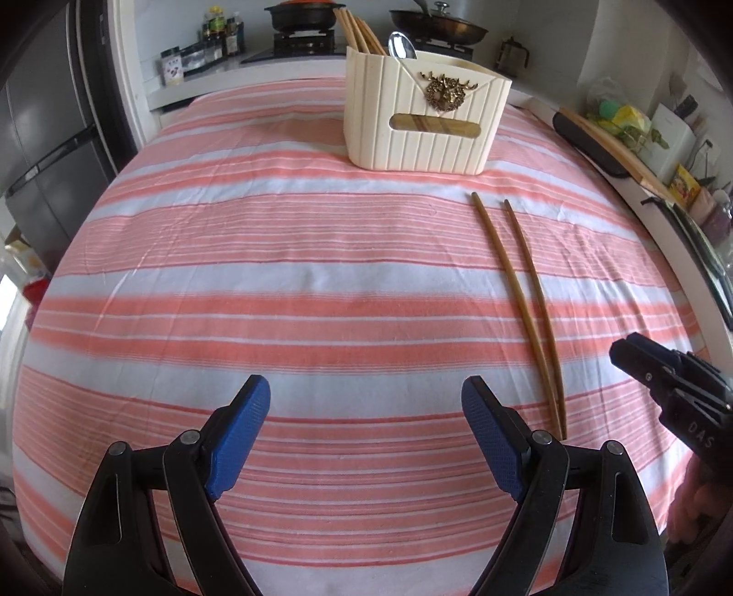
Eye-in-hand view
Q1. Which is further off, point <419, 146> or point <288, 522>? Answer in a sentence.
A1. Point <419, 146> is further.

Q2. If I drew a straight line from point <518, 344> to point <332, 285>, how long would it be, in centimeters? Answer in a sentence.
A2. The distance is about 13.4 centimetres.

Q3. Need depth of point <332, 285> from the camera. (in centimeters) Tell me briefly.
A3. 18.9 centimetres from the camera.

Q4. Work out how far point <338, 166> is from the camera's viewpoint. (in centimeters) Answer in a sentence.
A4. That's 27.1 centimetres.

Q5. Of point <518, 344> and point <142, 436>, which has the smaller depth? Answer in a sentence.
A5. Point <142, 436> is closest.

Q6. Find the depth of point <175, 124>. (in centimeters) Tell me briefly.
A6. 36.3 centimetres or so.

